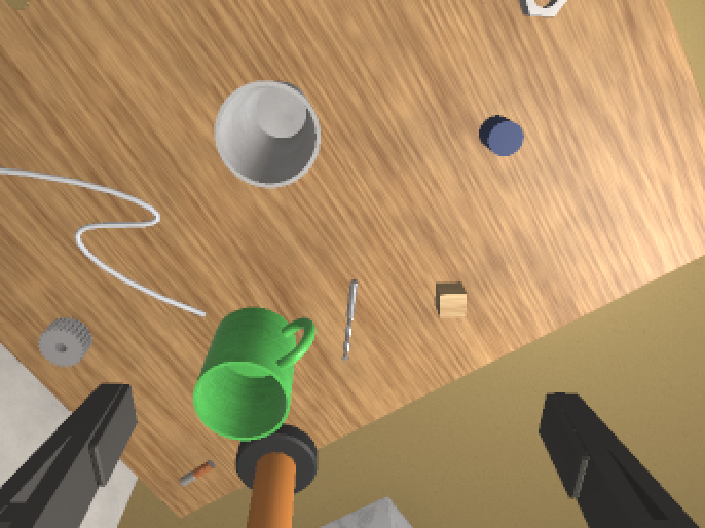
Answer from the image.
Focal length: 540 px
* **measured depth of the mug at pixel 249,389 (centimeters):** 54.4
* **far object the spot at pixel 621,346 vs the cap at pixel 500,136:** spot at pixel 621,346
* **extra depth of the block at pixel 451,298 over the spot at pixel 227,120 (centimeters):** 14.4
